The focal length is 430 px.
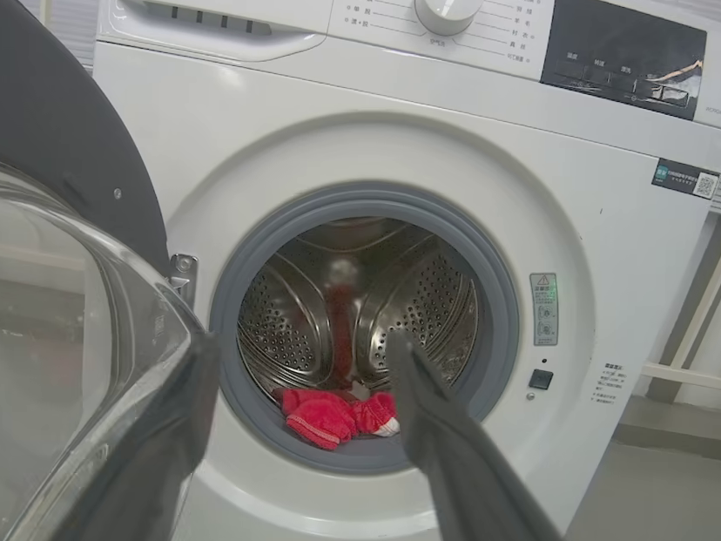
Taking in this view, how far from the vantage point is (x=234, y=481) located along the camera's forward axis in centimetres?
48.1

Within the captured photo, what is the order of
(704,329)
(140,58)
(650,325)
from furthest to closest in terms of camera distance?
(704,329)
(650,325)
(140,58)

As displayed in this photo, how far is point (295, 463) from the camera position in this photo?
48.9 centimetres

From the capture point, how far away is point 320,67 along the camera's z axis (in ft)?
1.199

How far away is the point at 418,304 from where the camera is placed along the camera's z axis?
78.3 cm

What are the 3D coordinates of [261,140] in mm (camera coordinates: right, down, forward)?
(-89, -118, 378)

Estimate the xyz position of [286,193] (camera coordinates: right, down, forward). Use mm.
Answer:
(-72, -74, 404)

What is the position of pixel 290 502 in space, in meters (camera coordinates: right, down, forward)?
(-0.083, 0.279, 0.497)

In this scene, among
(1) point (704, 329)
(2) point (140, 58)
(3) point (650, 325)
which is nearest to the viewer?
(2) point (140, 58)

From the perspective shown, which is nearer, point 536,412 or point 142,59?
point 142,59

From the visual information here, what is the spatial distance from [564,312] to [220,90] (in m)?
0.405

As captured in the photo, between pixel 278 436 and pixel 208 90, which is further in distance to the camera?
pixel 278 436

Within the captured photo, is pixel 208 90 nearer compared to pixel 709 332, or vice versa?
pixel 208 90

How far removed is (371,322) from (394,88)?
1.614ft

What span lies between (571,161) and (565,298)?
0.140 m

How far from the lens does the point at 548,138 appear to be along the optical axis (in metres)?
0.405

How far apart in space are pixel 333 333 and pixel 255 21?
1.878 ft

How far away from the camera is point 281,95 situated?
0.367 meters

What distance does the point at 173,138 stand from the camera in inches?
14.39

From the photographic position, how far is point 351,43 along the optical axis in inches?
14.34

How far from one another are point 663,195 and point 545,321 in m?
0.160

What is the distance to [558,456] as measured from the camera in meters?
0.495

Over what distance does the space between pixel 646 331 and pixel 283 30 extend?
46.0 cm
